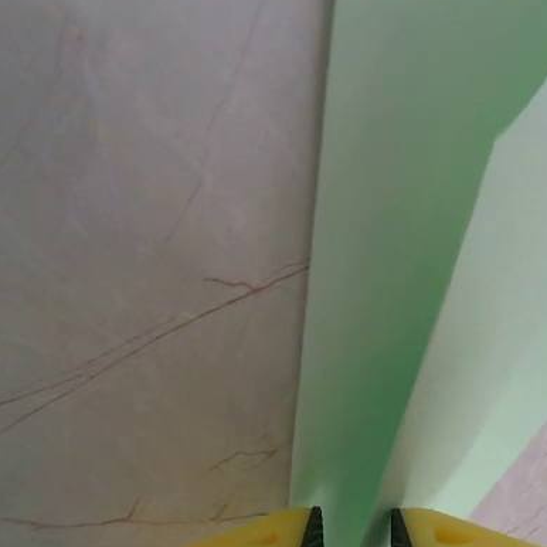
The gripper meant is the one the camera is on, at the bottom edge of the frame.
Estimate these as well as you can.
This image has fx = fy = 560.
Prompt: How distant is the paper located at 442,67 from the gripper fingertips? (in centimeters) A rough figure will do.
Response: 8 cm

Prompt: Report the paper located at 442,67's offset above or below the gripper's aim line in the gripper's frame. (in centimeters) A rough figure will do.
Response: up by 7 cm

